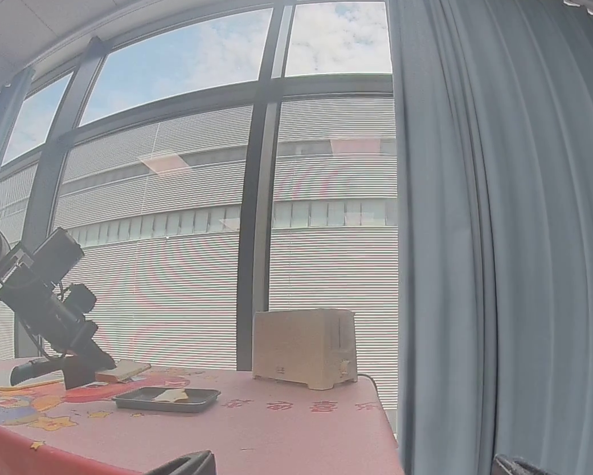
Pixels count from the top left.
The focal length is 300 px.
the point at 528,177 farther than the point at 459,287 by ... 12 cm
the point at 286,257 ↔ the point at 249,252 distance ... 14 cm
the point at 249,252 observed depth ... 115 cm
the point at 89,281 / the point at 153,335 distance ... 52 cm
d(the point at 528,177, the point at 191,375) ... 126 cm
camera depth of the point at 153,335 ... 125 cm
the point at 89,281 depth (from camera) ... 142 cm
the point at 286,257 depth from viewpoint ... 117 cm
